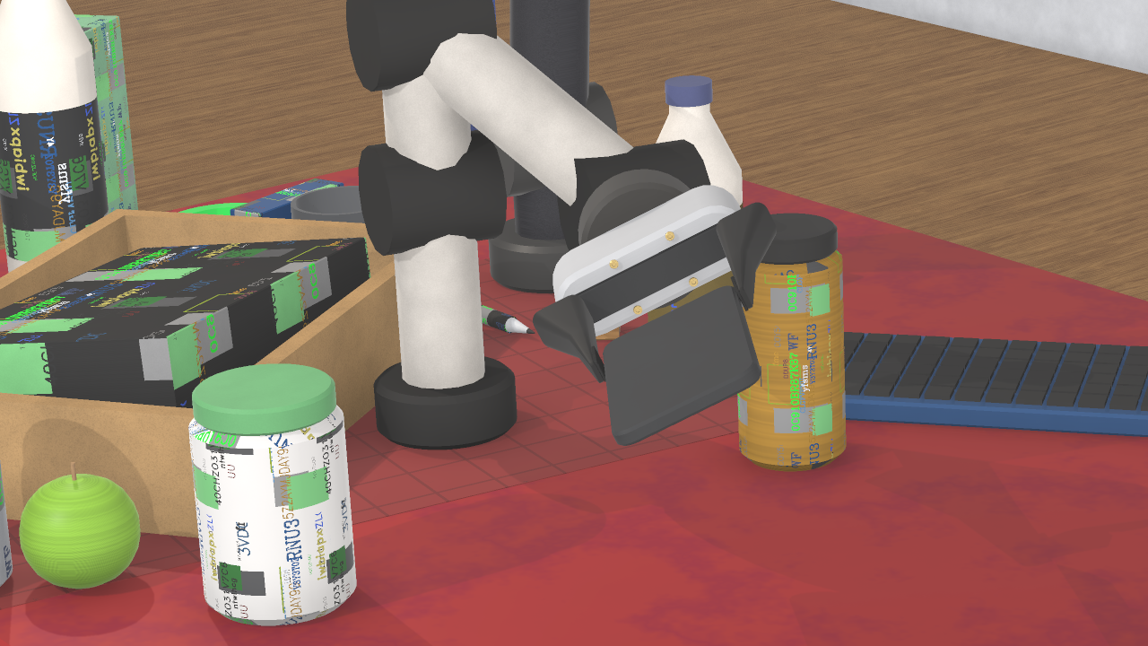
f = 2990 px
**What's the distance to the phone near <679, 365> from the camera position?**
About 1.43 meters

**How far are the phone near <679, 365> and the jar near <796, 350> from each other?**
About 0.34 meters

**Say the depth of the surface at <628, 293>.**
About 1.62 meters

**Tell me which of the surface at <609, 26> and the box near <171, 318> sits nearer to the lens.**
The box near <171, 318>

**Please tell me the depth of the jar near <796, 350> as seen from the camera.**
About 1.76 meters

